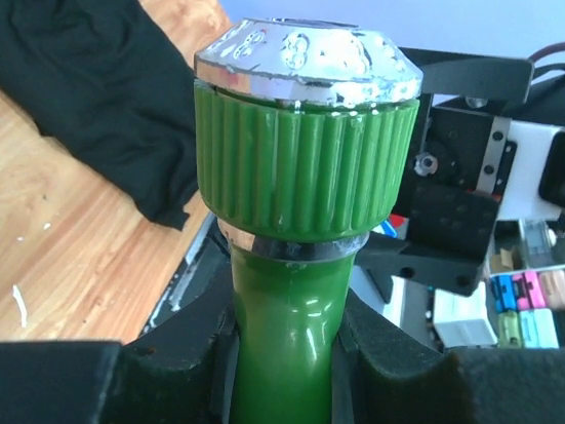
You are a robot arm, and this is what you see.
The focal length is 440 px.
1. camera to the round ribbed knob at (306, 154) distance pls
71 millimeters.
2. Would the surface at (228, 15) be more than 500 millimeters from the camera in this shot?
Yes.
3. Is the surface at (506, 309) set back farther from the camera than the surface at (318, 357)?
Yes.
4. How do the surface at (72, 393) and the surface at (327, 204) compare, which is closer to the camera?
The surface at (72, 393).
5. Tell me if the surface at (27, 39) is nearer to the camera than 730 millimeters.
Yes.
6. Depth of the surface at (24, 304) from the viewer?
360 millimeters.
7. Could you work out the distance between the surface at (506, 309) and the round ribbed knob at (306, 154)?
4544 millimeters.
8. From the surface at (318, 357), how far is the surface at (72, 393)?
61 millimeters.
